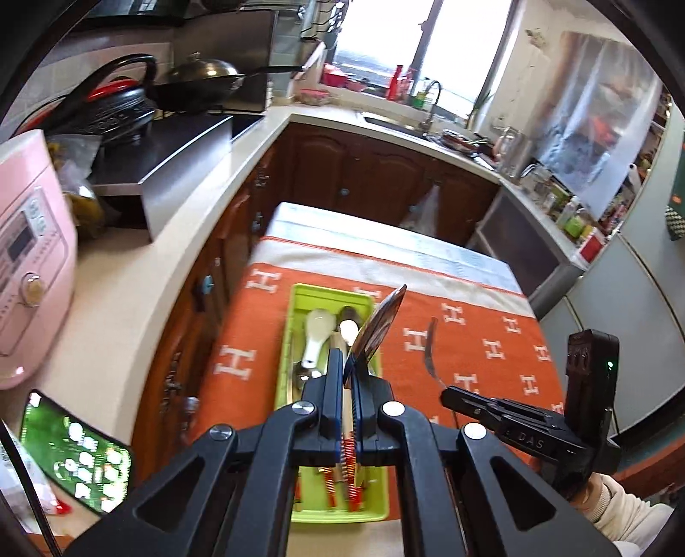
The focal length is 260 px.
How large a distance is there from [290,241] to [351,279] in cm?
14.1

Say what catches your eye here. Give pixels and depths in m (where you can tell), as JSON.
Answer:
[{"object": "sleeves", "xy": [621, 506]}, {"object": "white spoon", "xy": [316, 332], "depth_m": 0.359}, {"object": "orange cloth", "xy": [471, 343], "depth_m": 0.435}, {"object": "green tray", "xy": [286, 343], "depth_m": 0.299}]

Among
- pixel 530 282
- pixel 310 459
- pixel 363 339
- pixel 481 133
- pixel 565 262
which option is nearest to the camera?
pixel 310 459

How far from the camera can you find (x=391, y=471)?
0.857 ft

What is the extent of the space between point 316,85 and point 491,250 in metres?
1.321

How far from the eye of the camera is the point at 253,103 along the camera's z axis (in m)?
0.782

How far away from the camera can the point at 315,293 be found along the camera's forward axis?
377 millimetres

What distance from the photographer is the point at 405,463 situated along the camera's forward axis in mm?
56

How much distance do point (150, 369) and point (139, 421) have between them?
0.232ft

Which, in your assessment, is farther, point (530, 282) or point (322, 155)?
point (322, 155)

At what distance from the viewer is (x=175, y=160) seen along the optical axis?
0.284m

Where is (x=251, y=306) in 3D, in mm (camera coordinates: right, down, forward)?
(-132, 22, 375)

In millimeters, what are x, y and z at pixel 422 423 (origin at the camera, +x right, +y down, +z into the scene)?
(25, 40, 69)

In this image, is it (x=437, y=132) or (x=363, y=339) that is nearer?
(x=363, y=339)

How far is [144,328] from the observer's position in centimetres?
20.8

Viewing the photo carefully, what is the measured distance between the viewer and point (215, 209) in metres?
0.375

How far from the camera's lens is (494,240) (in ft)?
3.757

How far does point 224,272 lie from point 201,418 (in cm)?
39.5
